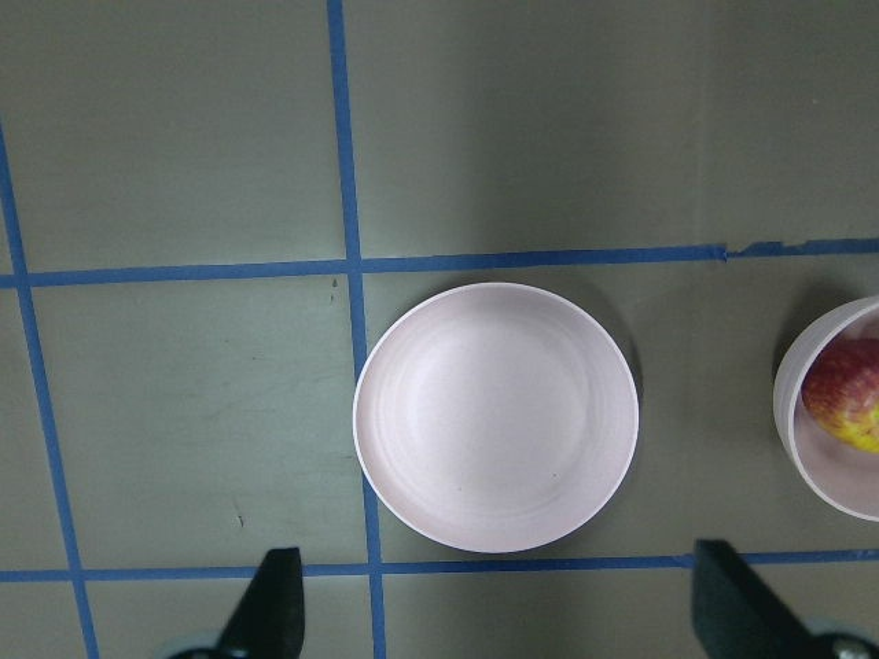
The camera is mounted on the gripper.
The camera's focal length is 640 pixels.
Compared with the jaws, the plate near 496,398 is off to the right.
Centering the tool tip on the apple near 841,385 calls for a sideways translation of 24.4 cm right.
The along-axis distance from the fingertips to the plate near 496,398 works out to 30.3 cm.
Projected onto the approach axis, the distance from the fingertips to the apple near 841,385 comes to 24.8 cm.
